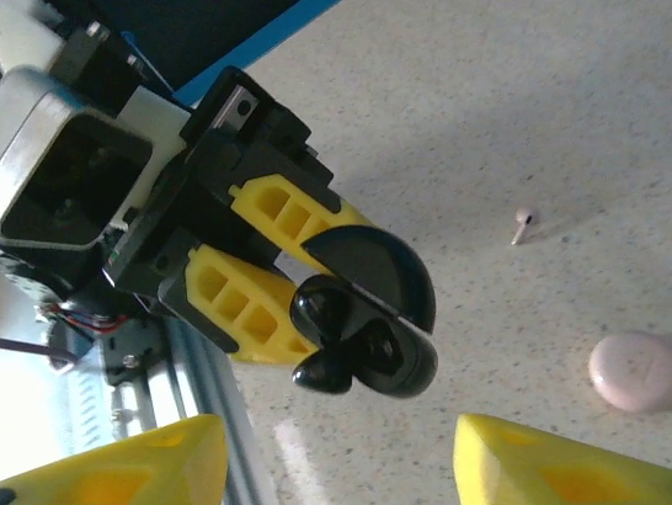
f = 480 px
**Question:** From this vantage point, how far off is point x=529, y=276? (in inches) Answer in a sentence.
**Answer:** It's roughly 13.9 inches from the lens.

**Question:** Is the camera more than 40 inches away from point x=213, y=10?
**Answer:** no

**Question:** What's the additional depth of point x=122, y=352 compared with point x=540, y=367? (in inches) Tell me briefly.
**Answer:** 5.5 inches farther.

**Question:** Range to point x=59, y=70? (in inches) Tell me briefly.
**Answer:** About 5.2 inches from the camera.

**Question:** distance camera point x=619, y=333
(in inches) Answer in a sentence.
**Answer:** Point x=619, y=333 sits about 12.2 inches away.

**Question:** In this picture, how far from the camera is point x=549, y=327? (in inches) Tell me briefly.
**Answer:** Estimated at 13.0 inches.

